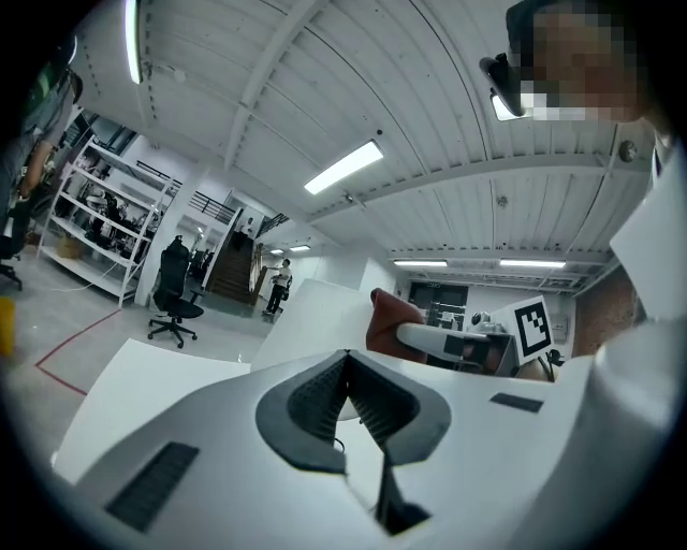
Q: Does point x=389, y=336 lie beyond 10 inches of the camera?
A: No.
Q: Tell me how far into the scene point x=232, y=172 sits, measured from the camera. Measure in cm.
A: About 245.1 centimetres.
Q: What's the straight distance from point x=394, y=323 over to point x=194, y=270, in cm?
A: About 659.8 centimetres.
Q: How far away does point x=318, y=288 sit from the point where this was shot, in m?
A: About 0.233 metres.
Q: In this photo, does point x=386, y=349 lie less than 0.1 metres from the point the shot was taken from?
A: No.
